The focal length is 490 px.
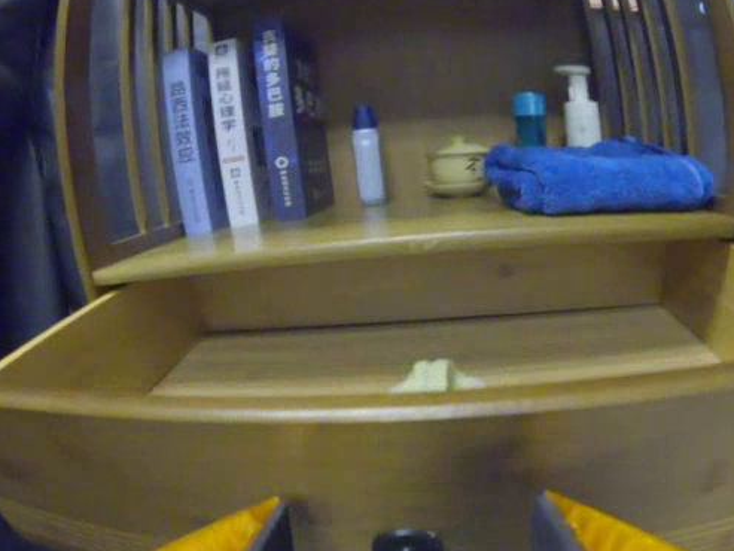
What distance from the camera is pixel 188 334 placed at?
18.68 inches

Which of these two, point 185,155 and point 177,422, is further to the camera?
point 185,155

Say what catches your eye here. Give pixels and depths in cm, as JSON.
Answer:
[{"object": "folded blue towel", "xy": [597, 177], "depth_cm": 34.6}, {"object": "pump bottle", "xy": [579, 107], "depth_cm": 52.9}, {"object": "little pot", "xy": [459, 167], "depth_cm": 53.9}, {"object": "countertop", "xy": [404, 233], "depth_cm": 35.3}, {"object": "small bottle", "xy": [368, 155], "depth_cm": 56.8}]

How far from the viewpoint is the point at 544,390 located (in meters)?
0.131

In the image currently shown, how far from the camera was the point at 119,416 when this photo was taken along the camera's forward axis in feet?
0.485

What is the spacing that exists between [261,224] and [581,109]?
16.26 inches

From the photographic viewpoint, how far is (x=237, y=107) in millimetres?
499

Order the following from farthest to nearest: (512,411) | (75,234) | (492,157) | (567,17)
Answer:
(567,17), (492,157), (75,234), (512,411)

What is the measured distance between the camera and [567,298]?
452 mm

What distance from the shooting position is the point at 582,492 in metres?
0.132

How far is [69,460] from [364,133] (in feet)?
1.655

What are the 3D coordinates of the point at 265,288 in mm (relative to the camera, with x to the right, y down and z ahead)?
(-102, 13, 484)

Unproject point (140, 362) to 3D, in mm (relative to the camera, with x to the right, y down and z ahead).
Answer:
(-199, 81, 387)

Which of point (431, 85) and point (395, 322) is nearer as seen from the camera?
point (395, 322)

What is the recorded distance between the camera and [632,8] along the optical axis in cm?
42.9

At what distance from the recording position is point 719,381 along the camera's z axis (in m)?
0.119

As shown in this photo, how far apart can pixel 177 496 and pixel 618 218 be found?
360 millimetres

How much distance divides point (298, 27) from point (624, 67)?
44.3 centimetres
